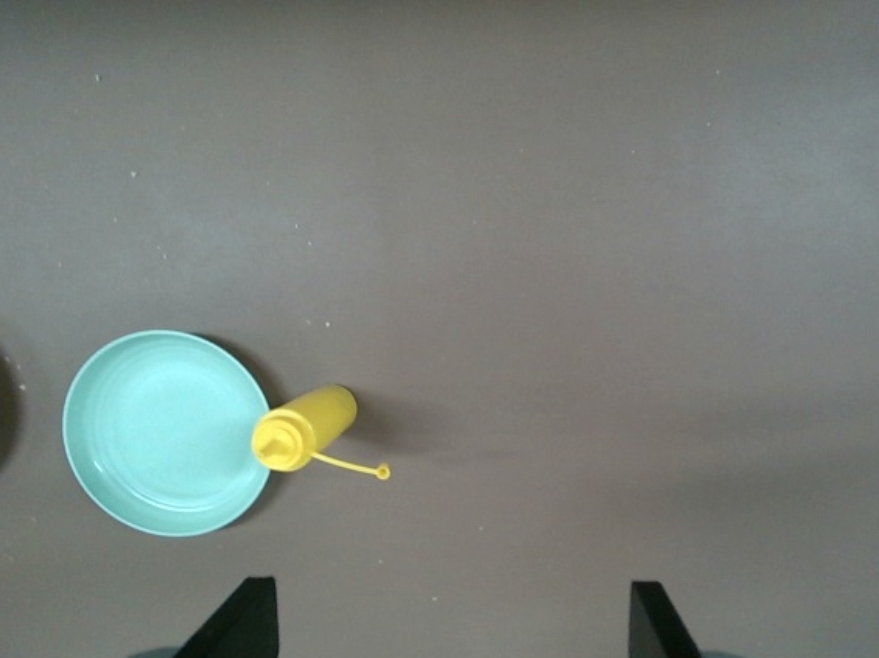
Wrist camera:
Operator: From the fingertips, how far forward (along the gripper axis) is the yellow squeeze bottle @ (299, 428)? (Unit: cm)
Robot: 27.5 centimeters
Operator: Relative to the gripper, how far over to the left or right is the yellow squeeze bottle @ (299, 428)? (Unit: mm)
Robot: left by 131 millimeters
